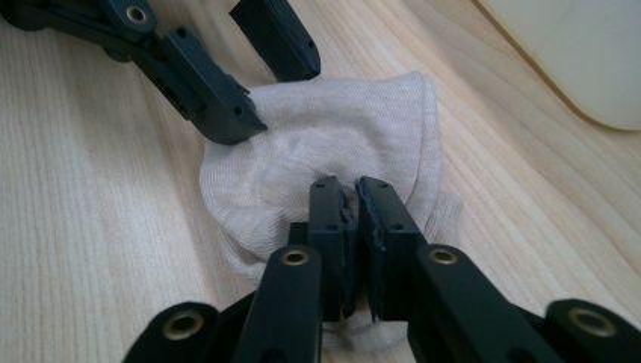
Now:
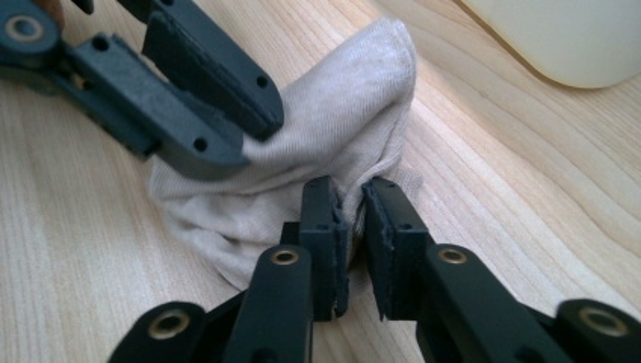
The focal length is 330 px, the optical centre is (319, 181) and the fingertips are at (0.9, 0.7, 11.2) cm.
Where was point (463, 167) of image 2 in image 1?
[503, 194]
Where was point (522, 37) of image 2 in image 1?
[565, 73]
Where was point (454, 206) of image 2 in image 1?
[494, 230]
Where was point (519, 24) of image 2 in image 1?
[563, 62]
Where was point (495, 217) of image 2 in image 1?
[532, 244]
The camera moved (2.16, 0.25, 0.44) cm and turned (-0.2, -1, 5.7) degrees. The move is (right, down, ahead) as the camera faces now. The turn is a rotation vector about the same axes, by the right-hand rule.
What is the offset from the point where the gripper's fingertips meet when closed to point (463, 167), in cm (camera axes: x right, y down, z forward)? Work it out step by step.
In image 1: (503, 194)
Lens distortion: small
With the camera's turn undone = (503, 194) rotated by (0.2, 1, -5.7) degrees = (511, 174)
Parallax in x = 511 - 463 = 48 px
Pixels from centre = 511 - 319 = 192 px
Depth = (focal length * move right - pixels from centre * move ahead) / parallax = (330 * 2.16 - 192 * 0.44) / 48 = (712.8 - 84.48) / 48 = 628.32 / 48 = 13.1 cm
Right of the camera = (x - centre x) * depth / focal length = (463 - 319) * 13.1 / 330 = 5.7 cm
Down from the camera = (y - centre y) * depth / focal length = (167 - 181) * 13.1 / 330 = -0.6 cm
Offset = (right, down, depth) - fingertips = (5.7, -0.6, 13.1) - (0.9, 0.7, 11.2) = (4.8, -1.3, 1.9) cm
Is that point where the fingertips would close? no
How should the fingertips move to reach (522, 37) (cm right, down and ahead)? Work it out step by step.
In image 1: (565, 73)
Lens distortion: small
With the camera's turn undone = (565, 73) rotated by (0.2, 1, -5.7) degrees = (562, 46)
Parallax in x = 562 - 522 = 40 px
Pixels from centre = 562 - 319 = 243 px
Depth = (focal length * move right - pixels from centre * move ahead) / parallax = (330 * 2.16 - 243 * 0.44) / 40 = (712.8 - 106.92) / 40 = 605.88 / 40 = 15.1 cm
Right of the camera = (x - centre x) * depth / focal length = (522 - 319) * 15.1 / 330 = 9.3 cm
Down from the camera = (y - centre y) * depth / focal length = (37 - 181) * 15.1 / 330 = -6.6 cm
Offset = (right, down, depth) - fingertips = (9.3, -6.6, 15.1) - (0.9, 0.7, 11.2) = (8.4, -7.3, 3.9) cm
Is that point where the fingertips would close? no
